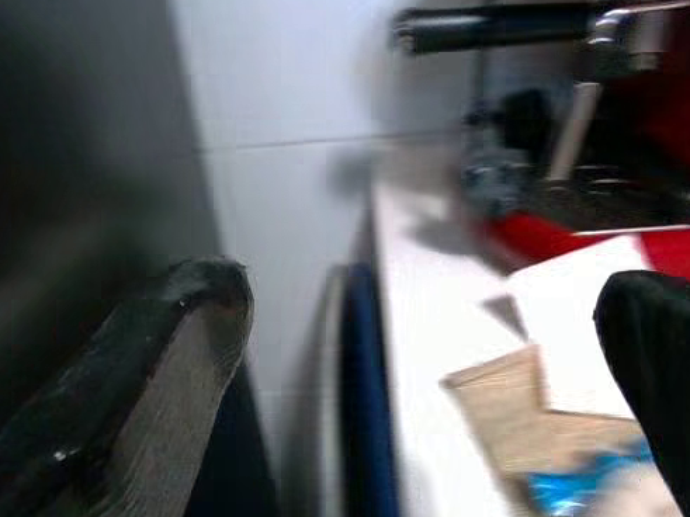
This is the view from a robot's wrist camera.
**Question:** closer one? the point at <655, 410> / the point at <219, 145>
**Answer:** point at <655, 410>

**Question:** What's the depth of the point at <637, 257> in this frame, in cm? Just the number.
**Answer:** 31.5

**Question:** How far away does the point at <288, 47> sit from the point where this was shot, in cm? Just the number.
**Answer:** 51.1

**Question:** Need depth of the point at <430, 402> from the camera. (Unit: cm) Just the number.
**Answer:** 28.2

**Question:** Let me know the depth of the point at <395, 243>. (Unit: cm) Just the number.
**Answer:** 44.1

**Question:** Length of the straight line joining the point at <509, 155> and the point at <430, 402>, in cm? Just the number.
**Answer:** 16.5

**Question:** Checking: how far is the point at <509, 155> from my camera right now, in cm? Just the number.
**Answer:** 35.2

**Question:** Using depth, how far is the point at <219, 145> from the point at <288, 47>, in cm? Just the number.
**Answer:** 11.8

